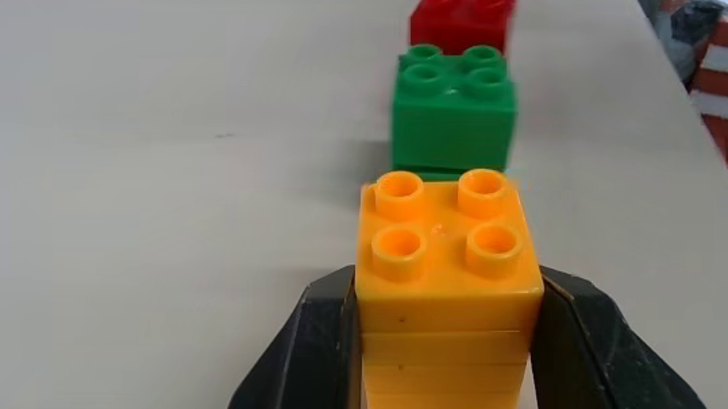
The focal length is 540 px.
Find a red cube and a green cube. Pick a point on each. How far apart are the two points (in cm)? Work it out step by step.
Red cube: at (465, 12), depth ≈ 16.7 cm
Green cube: at (453, 105), depth ≈ 12.6 cm
Offset across the image ≈ 4.2 cm
Depth offset = 16.7 - 12.6 = 4.1 cm
Total distance = sqrt(offset across the image^2 + depth offset^2) = sqrt(4.2^2 + 4.1^2) = 5.9 cm
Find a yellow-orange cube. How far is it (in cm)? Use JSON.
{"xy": [445, 288], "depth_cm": 8.7}
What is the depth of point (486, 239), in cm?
9.3
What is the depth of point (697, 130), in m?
0.185
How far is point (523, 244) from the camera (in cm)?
9.5
